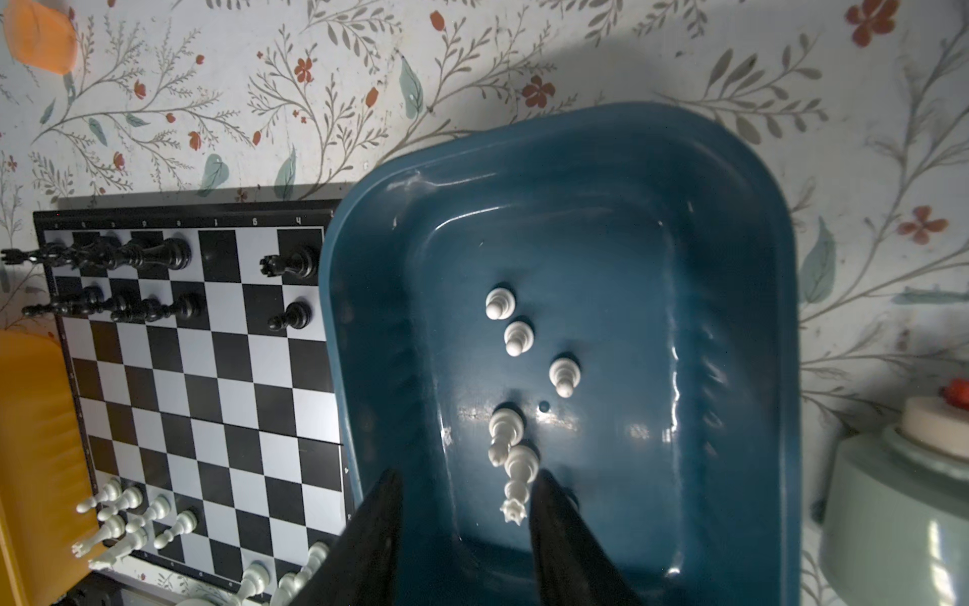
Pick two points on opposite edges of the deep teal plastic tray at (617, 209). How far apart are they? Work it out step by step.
Actual size ≈ 16.2 cm
Opposite edges: (330, 360), (797, 353)
Size in the image = √((797 − 330)² + (360 − 353)²) = 467 px
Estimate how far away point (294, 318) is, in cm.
19.9
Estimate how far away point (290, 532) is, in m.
0.240
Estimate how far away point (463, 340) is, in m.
0.195
